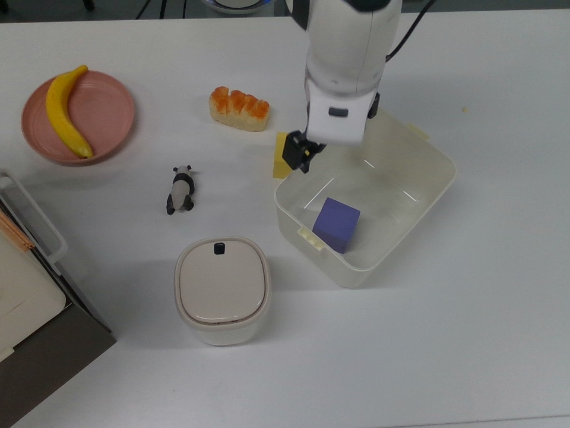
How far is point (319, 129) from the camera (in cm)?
58.5
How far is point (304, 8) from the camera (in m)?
0.540
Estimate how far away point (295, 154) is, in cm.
69.8
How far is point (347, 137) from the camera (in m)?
0.584
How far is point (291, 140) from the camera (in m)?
0.689
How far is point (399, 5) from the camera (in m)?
0.487
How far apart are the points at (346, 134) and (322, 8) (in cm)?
14.3
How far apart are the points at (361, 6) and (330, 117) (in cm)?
14.1
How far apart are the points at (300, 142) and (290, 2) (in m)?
0.181
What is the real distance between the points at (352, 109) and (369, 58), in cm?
7.2
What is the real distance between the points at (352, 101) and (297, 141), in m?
0.120
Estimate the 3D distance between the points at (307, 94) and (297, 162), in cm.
13.2
